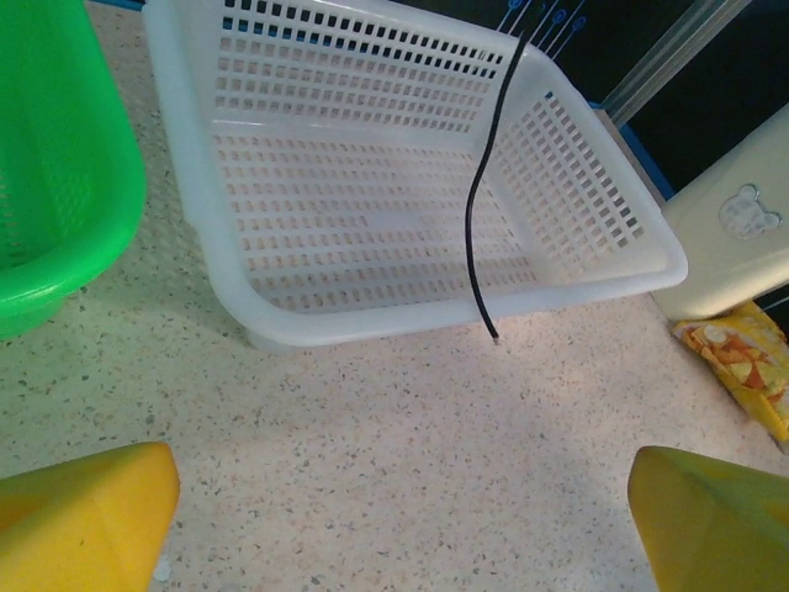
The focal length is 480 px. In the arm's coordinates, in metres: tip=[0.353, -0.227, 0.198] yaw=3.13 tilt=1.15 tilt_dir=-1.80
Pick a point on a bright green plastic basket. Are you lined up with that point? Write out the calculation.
Bright green plastic basket: pixel (72, 173)
Where the gripper would land if it went straight down: (230, 566)
Error right in the image ≈ -0.122 m
Error up in the image ≈ 0.158 m
Image right, in the arm's axes = (cos(yaw), sin(yaw)) = (cos(3.13), sin(3.13)) = (-1.000, 0.012)
Image up, in the arm's axes = (-sin(yaw), cos(yaw)) = (-0.012, -1.000)
Move = error right × image right + error up × image up = -0.122 × (-1.000, 0.012) + 0.158 × (-0.012, -1.000) = (0.120, -0.159) m
Goal = tip + move = (0.353, -0.227) + (0.120, -0.159) = (0.473, -0.386) m
Distance to move = √(0.120² + (-0.159)²) = 0.199 m
Lined up (within 0.02 m)? 0.199 ≥ 0.02, so no
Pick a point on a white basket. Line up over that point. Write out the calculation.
White basket: pixel (327, 123)
Where the gripper would land if it went straight down: (230, 566)
Error right in the image ≈ 0.007 m
Error up in the image ≈ 0.329 m
Image right, in the arm's axes = (cos(yaw), sin(yaw)) = (cos(3.13), sin(3.13)) = (-1.000, 0.012)
Image up, in the arm's axes = (-sin(yaw), cos(yaw)) = (-0.012, -1.000)
Move = error right × image right + error up × image up = 0.007 × (-1.000, 0.012) + 0.329 × (-0.012, -1.000) = (-0.011, -0.329) m
Goal = tip + move = (0.353, -0.227) + (-0.011, -0.329) = (0.342, -0.556) m
Distance to move = √((-0.011)² + (-0.329)²) = 0.329 m
Lined up to begin with (within 0.02 m)? 0.329 ≥ 0.02, so no
